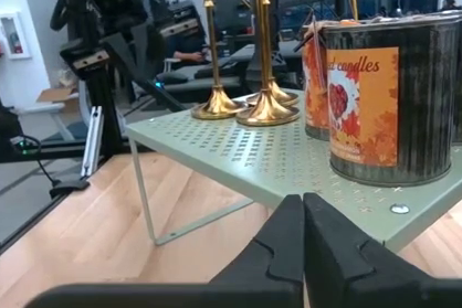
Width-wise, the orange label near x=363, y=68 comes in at 4 centimeters.
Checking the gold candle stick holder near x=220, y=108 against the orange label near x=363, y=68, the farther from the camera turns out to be the gold candle stick holder.
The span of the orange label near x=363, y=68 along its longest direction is 6 centimeters.
